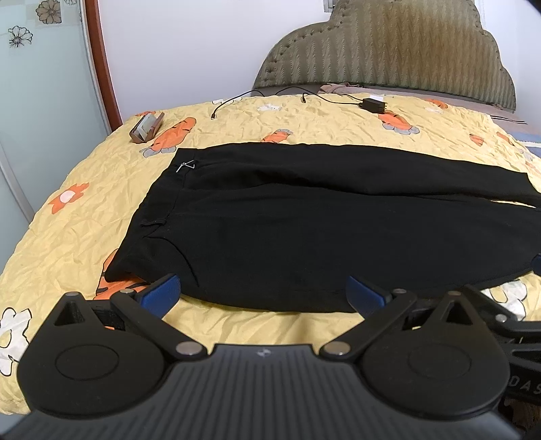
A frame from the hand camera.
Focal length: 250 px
Question: From this vantage point, how far off is the green headboard at pixel (388, 50)?
A: 23 inches
B: 62 inches
C: 38 inches
D: 100 inches
Answer: C

Question: What's the range from the camera to the yellow bedspread at pixel (84, 210)?
A: 15 inches
B: 10 inches
Answer: A

Question: dist the brown case at pixel (146, 127) to the yellow bedspread at pixel (84, 210)?
A: 14 inches
B: 7 inches
C: 28 inches
D: 57 inches
Answer: A

Question: How far does the camera sit from the spot at (110, 72)?
A: 59 inches
B: 39 inches
Answer: B

Question: How much farther from the viewer is the spot at (108, 104) than the spot at (359, 224)?
A: 20 inches
B: 31 inches
C: 13 inches
D: 48 inches
Answer: B

Question: Looking at this photo, is the brown case at pixel (146, 127) farther from the camera than the spot at (113, 284)?
A: No
B: Yes
Answer: B

Question: Can you tell me which is farther away, the black charger at pixel (373, 104) or the spot at (75, 210)?
A: the black charger at pixel (373, 104)
B: the spot at (75, 210)
Answer: A

